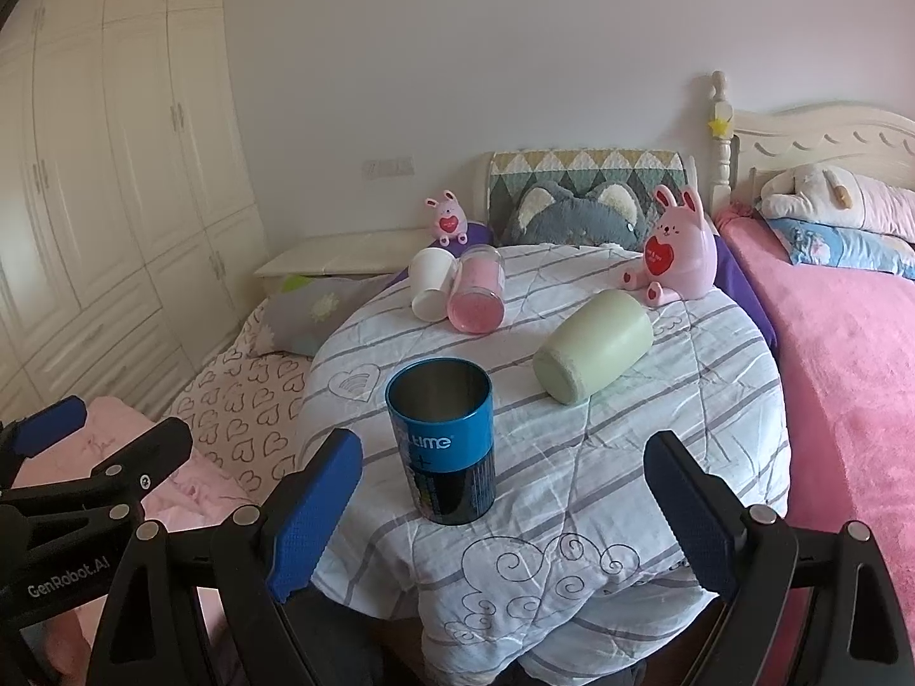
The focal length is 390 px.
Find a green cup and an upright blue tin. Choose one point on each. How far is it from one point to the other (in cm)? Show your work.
Green cup: at (594, 353), depth: about 33.4 cm
Upright blue tin: at (445, 441), depth: about 21.2 cm
Gap in the image plane: about 12.0 cm
Depth gap = 33.4 - 21.2 = 12.2 cm
Straight-line distance = sqrt(gap in the image plane^2 + depth gap^2) = sqrt(12.0^2 + 12.2^2) = 17.1 cm
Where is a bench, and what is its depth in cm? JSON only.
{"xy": [699, 403], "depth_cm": 32.4}
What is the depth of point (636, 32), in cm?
97.0
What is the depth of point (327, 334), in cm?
118.1
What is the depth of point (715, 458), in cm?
27.1
